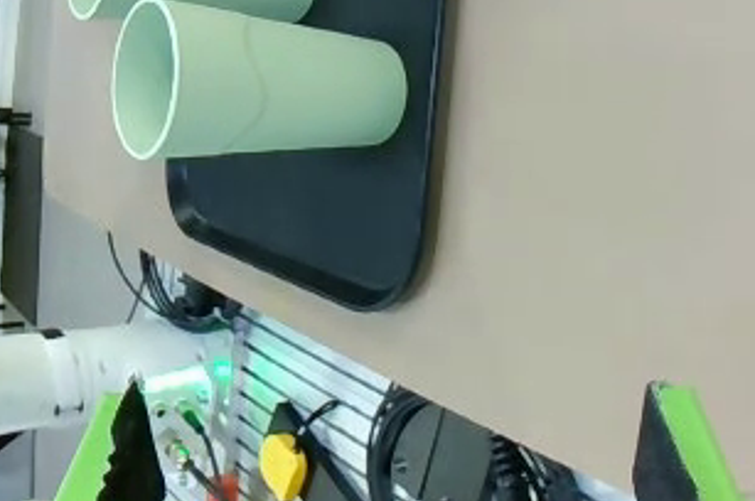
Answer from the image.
The longest measurement of the cup at (210, 79) is around 173 millimetres.
Of the black tray and the cup at (210, 79), the camera is farther from the black tray.
The distance of the black tray at (330, 219) from the cup at (210, 79) is about 184 millimetres.
In reality, the cup at (210, 79) is 71 millimetres wide.
